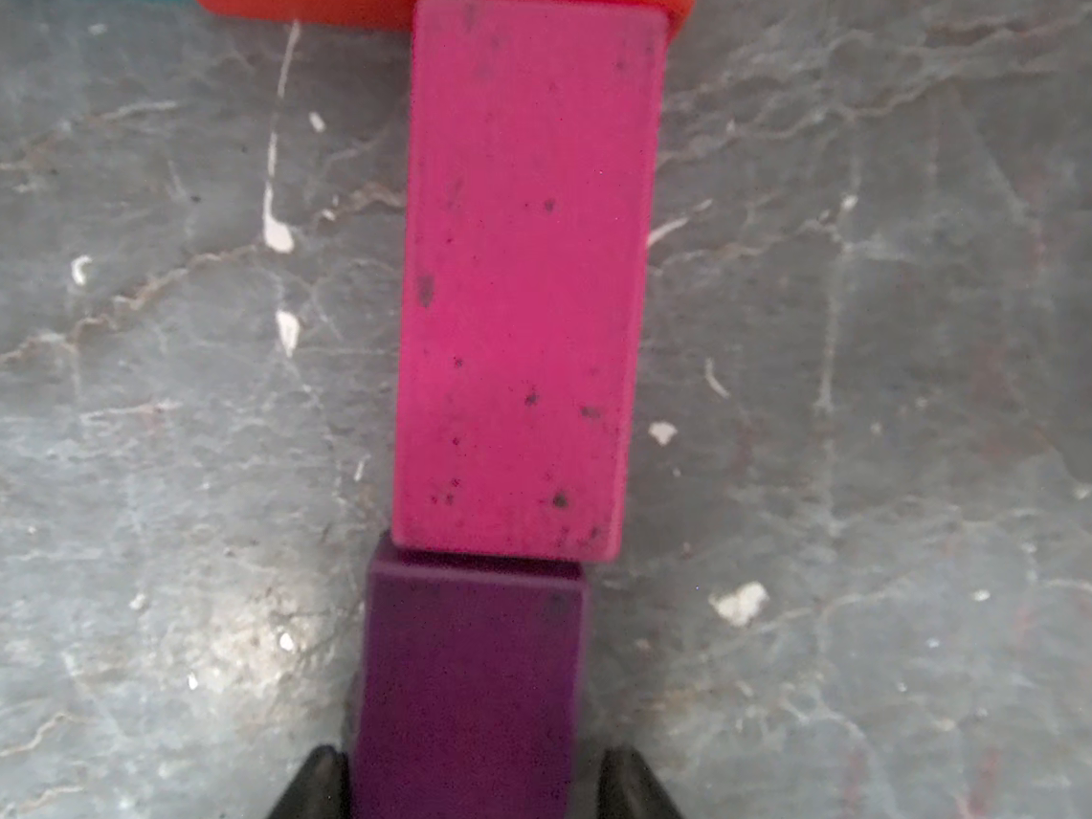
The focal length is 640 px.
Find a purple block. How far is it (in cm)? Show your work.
Location: (467, 658)
Opposite edges: (350, 758), (569, 781)
Apparent size = √((569 − 350)² + (781 − 758)²) = 220 px
True size ≈ 2.8 cm
Depth = focal length × true size ÷ apparent size = 640 × 2.8 ÷ 220 = 8.1 cm
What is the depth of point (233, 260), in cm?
8.9
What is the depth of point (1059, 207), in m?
0.09
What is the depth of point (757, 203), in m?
0.09
